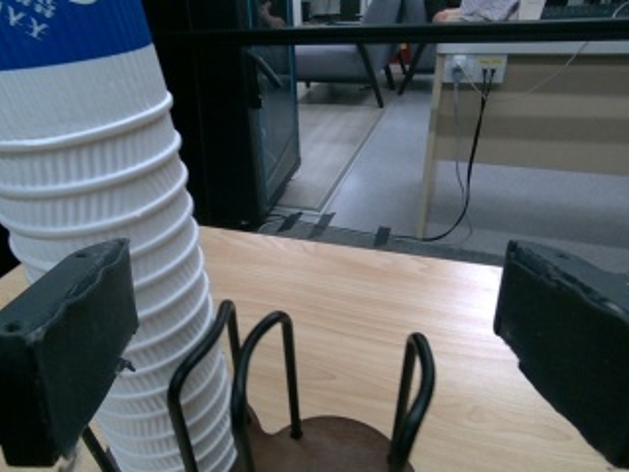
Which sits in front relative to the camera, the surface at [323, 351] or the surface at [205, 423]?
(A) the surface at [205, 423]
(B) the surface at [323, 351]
A

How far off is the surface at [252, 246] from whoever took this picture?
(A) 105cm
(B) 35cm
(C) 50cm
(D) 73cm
C

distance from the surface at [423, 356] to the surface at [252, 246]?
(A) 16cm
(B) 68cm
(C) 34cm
C

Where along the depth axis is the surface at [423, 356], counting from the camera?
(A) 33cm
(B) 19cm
B

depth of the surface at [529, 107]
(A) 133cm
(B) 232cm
A

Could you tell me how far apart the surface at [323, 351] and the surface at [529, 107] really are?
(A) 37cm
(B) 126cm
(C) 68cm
B

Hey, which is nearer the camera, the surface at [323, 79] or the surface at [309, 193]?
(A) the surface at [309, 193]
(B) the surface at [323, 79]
A

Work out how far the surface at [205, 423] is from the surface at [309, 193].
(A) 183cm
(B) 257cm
A

